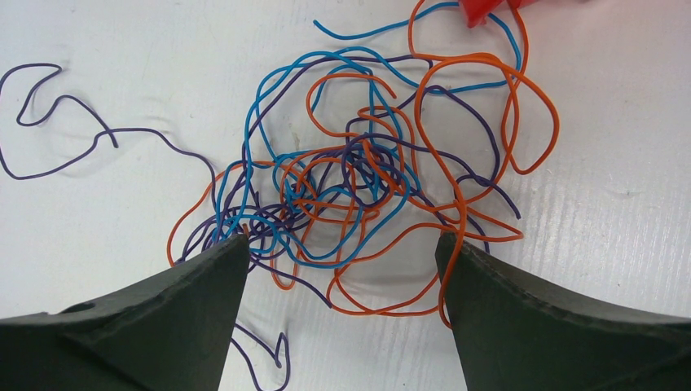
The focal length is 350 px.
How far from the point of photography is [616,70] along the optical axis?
0.154 m

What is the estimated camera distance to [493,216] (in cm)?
17.0

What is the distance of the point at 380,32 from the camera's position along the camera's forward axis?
0.185 m

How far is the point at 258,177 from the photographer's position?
0.208 m

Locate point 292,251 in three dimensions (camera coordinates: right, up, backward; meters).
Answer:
(-0.030, -0.030, -0.201)

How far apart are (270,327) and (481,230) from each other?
13.1 cm

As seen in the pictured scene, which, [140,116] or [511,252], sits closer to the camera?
[511,252]

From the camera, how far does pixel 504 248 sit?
169 mm

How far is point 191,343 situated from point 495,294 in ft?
0.271

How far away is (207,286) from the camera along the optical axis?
0.344ft

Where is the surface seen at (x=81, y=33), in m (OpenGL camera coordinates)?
(-0.188, 0.118, -0.248)

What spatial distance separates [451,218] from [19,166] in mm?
321

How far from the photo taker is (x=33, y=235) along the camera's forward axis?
26.7 centimetres

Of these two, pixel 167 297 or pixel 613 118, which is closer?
pixel 167 297

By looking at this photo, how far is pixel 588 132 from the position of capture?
15.8 centimetres

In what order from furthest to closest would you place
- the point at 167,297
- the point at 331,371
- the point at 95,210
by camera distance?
the point at 95,210, the point at 331,371, the point at 167,297

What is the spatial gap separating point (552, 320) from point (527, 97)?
5.09 inches

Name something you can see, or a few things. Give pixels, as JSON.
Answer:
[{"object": "purple cable", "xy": [96, 139]}]
